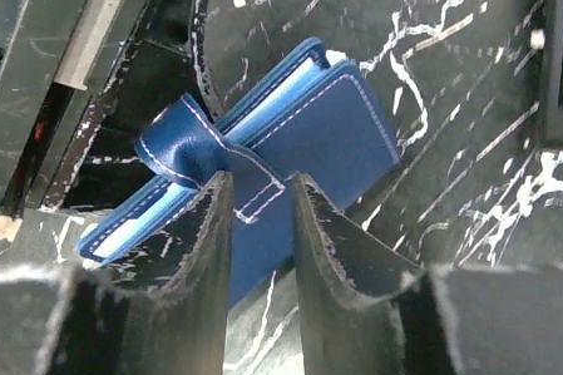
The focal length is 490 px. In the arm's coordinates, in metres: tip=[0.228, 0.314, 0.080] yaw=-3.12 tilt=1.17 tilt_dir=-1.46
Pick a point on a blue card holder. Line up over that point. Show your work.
Blue card holder: pixel (310, 119)
Where the gripper would land: (302, 213)
Gap right in the picture: about 0.014 m
Gap up in the picture: about 0.022 m
Picture right, in the arm's axes = (cos(yaw), sin(yaw)) = (cos(-3.12), sin(-3.12)) = (-1.000, -0.022)
Picture up, in the arm's axes = (-sin(yaw), cos(yaw)) = (0.022, -1.000)
Move = gap right * picture right + gap up * picture up = 0.014 * (-1.000, -0.022) + 0.022 * (0.022, -1.000) = (-0.014, -0.022) m
Target = tip + move = (0.228, 0.314) + (-0.014, -0.022) = (0.214, 0.292) m
Distance to move = sqrt((-0.014)^2 + (-0.022)^2) = 0.026 m
Lined up to begin with (within 0.02 m)? 0.026 >= 0.02, so no
